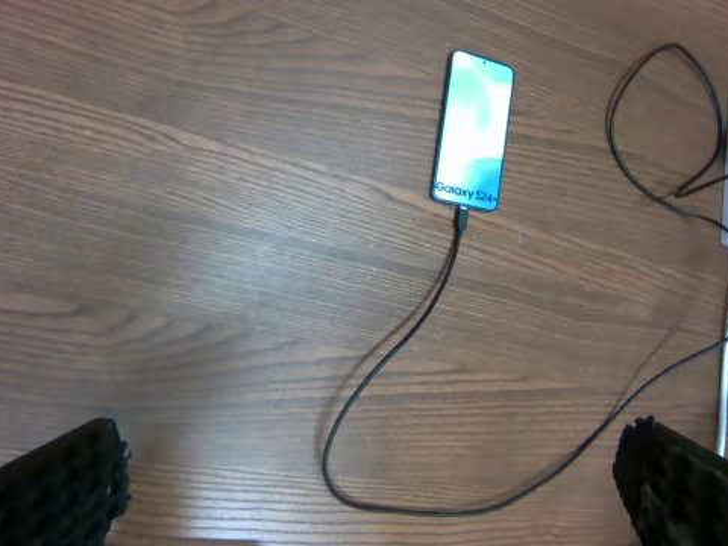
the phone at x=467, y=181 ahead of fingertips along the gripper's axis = 41.9 centimetres
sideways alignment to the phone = right 10.6 centimetres
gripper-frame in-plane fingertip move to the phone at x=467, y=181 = right 10.6 centimetres; down 6.3 centimetres
